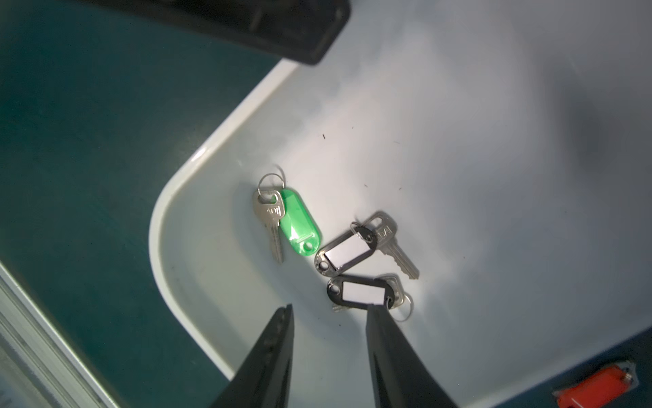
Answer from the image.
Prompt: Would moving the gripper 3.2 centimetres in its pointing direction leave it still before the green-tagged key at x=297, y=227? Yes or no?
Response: yes

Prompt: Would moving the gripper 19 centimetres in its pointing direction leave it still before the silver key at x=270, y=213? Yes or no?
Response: no

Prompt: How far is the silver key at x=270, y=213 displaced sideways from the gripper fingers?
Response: It's 4.3 centimetres to the left.

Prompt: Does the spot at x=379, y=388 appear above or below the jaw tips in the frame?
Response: In the frame, the spot at x=379, y=388 is below the jaw tips.

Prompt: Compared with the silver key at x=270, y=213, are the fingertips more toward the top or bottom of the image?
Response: The fingertips are nearer the bottom of the image than the silver key at x=270, y=213.

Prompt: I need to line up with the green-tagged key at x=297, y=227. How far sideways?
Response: Something like 2.4 centimetres to the left.

